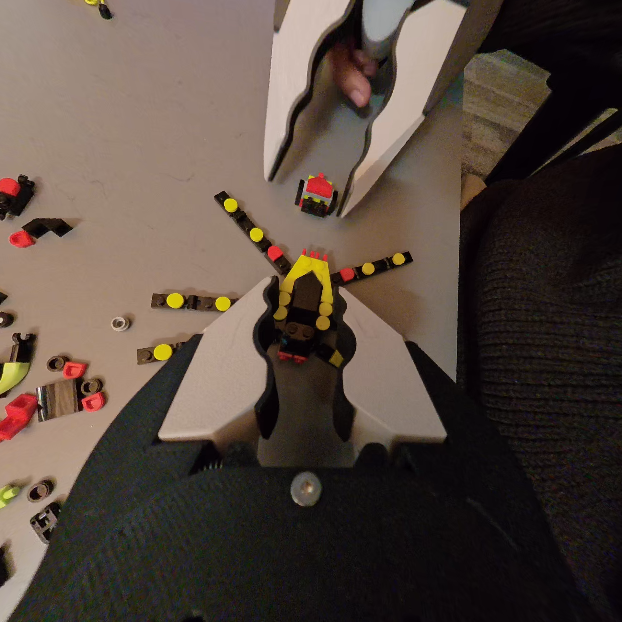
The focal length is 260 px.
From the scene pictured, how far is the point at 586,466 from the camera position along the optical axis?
119 mm

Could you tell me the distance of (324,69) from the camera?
0.21 m

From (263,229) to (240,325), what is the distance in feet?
0.30

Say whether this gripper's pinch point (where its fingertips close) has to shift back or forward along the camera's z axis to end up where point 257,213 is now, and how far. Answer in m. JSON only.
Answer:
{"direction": "forward", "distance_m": 0.020}

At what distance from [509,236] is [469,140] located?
1.56 m

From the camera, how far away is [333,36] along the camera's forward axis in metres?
0.13

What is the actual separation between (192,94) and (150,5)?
3.28 inches

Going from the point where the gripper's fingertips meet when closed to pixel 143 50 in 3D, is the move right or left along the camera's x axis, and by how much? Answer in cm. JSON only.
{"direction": "left", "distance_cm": 11.8}

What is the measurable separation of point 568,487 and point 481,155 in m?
1.64

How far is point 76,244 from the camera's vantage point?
0.473ft

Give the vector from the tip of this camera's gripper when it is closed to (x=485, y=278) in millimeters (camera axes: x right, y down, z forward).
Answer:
(117, -7, 22)

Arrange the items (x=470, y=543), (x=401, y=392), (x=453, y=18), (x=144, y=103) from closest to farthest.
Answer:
(x=470, y=543) < (x=401, y=392) < (x=453, y=18) < (x=144, y=103)

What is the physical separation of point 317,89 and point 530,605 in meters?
0.28

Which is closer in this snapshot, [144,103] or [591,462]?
[591,462]

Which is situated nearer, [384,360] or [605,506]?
[384,360]

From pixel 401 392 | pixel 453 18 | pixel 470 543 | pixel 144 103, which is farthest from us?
pixel 144 103

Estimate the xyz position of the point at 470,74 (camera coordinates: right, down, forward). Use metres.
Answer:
(0.889, -1.314, 1.453)

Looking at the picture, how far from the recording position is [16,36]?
0.17 m

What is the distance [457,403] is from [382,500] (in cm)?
3.6

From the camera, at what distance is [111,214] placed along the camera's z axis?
15.2 centimetres

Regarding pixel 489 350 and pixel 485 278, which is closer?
pixel 489 350

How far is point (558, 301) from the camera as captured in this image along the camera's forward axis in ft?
0.46

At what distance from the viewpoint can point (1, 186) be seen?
0.439ft

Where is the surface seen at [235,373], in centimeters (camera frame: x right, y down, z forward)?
(-2.3, 1.9, 8.0)

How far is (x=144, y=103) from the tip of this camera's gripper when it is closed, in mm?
167

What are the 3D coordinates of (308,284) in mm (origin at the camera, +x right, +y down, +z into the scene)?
(-1, -15, 144)

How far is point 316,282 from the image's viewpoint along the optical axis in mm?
145
